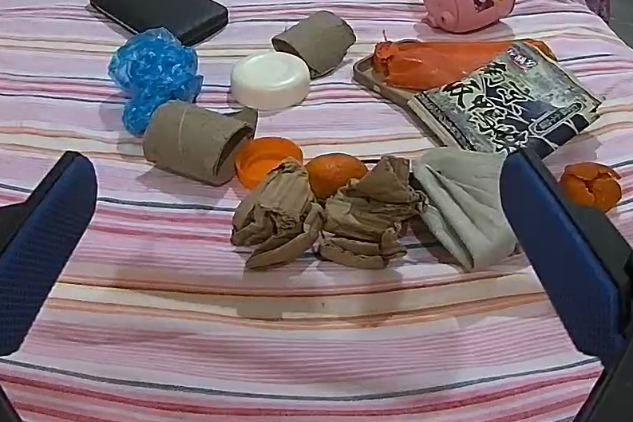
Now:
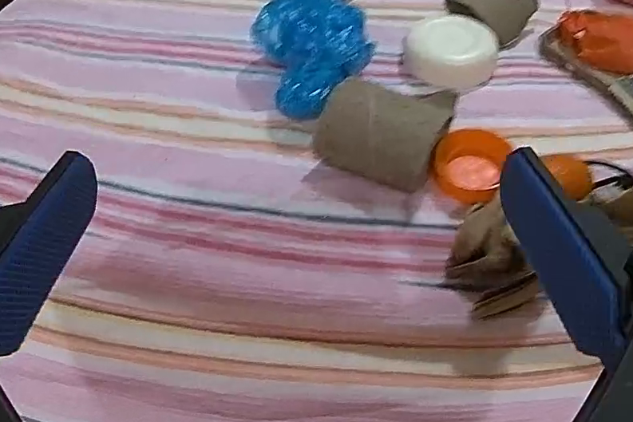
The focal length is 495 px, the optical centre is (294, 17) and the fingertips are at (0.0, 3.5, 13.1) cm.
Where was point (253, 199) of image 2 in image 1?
[99, 192]
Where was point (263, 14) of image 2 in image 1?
[116, 56]
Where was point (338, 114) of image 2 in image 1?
[158, 128]
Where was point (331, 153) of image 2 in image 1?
[156, 158]
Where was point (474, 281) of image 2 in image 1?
[248, 246]
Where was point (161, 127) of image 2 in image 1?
[40, 144]
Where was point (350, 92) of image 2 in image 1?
[167, 111]
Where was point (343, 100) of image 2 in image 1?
[162, 117]
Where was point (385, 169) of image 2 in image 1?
[192, 168]
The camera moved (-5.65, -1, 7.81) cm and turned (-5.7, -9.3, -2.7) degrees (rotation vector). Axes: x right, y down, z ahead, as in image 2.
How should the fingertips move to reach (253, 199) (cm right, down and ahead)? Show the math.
In image 1: (99, 192)
Lens distortion: too large to triangulate
Depth by eye ≈ 21.5 cm
Right of the camera ≈ -1.9 cm
Down from the camera ≈ 8.3 cm
Offset = (right, down, depth) - fingertips = (-1.9, 8.3, 21.5) - (0.0, 3.5, 13.1) = (-1.9, 4.8, 8.4) cm
Between the fingers? no
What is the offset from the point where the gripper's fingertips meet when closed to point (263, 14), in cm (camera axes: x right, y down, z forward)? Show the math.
In image 1: (116, 56)
Lens distortion: too large to triangulate
Depth by eye ≈ 28.8 cm
Right of the camera = (x - centre x) * depth / focal length = (263 - 294) * 28.8 / 495 = -1.8 cm
Down from the camera = (y - centre y) * depth / focal length = (14 - 17) * 28.8 / 495 = -0.2 cm
Offset = (right, down, depth) - fingertips = (-1.8, -0.2, 28.8) - (0.0, 3.5, 13.1) = (-1.8, -3.7, 15.7) cm
Between the fingers? no
